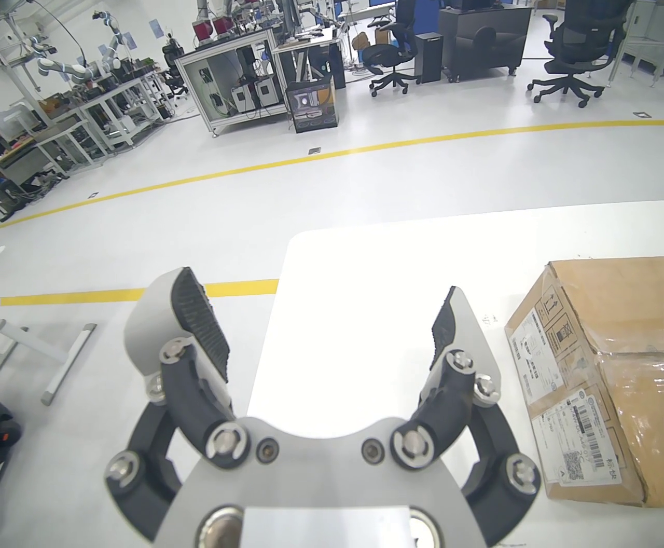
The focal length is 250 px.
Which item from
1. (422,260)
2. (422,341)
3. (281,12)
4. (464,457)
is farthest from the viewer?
(281,12)

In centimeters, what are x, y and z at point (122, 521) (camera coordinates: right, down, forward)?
(-73.5, 89.9, 80.3)

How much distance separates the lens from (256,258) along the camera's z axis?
1.535 m

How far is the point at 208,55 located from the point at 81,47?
3.257 meters

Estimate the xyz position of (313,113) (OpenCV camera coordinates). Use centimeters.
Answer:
(-9.7, -169.7, 253.2)

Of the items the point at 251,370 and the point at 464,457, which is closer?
the point at 464,457

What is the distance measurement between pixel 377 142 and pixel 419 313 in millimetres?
2190

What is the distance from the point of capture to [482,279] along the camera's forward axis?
0.462 m

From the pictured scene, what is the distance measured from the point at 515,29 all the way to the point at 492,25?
0.274 metres

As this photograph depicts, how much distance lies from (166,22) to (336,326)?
6.605 m

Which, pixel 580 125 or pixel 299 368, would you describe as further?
pixel 580 125

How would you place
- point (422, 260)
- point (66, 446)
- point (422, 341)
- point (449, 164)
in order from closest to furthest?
point (422, 341), point (422, 260), point (66, 446), point (449, 164)

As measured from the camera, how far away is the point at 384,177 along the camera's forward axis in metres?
1.835

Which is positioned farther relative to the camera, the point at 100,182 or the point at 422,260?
the point at 100,182

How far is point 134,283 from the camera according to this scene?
1625 mm

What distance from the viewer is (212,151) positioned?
111.69 inches

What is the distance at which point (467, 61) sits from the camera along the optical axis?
2.672 metres

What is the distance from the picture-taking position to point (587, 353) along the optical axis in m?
0.216

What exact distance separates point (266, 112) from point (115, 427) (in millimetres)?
3168

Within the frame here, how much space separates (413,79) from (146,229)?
3.432 metres

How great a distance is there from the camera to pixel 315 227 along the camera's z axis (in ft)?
5.306

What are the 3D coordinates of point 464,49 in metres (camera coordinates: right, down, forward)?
(1.598, -2.553, 2.583)

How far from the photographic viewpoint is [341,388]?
39.5cm
